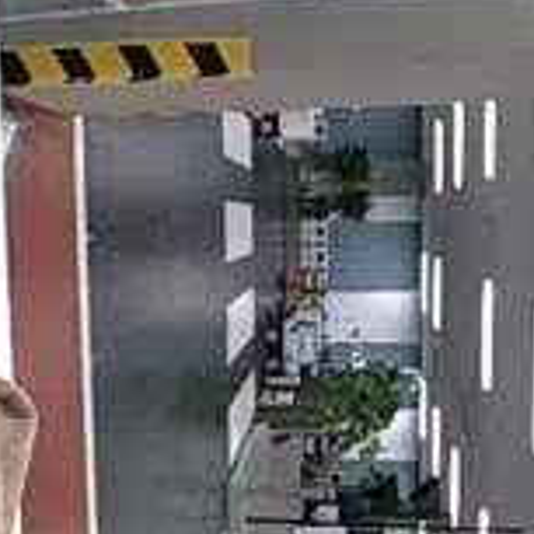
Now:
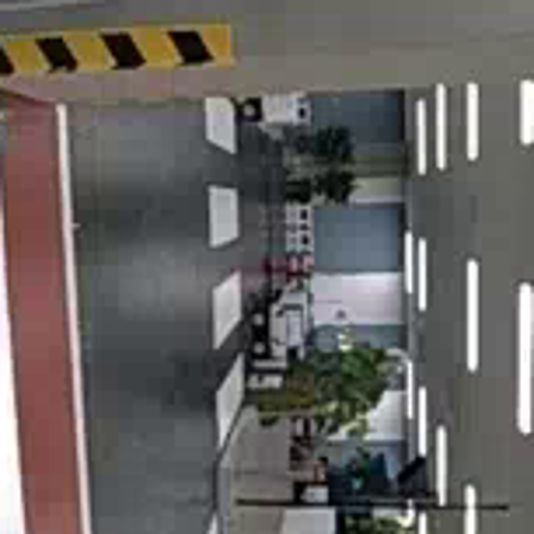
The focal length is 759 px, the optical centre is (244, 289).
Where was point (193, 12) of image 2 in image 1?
[211, 25]
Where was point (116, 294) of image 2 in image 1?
[129, 308]
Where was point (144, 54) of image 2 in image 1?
[162, 66]
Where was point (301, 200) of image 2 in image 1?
[317, 217]
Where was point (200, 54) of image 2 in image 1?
[217, 67]
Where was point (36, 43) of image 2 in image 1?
[53, 53]
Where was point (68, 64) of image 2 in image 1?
[85, 75]
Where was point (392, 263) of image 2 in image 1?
[407, 282]
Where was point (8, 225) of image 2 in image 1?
[22, 235]
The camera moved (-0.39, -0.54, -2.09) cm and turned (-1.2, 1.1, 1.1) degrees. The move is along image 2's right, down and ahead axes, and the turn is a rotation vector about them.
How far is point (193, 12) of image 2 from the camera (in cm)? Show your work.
In image 1: (211, 25)
Lens distortion: small
Corrected for the turn = (211, 25) rotated by (1.2, -1.1, -1.1) degrees = (191, 8)
Disparity in y = 8 - 12 = -4 px, too small to triangulate
Estimated depth ≈ 202.1 cm
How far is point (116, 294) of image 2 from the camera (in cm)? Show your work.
In image 1: (129, 308)
Lens distortion: small
Corrected for the turn = (129, 308) rotated by (1.2, -1.1, -1.1) degrees = (114, 294)
Disparity in x = 114 - 116 = -2 px, too small to triangulate
Estimated depth ≈ 385.1 cm
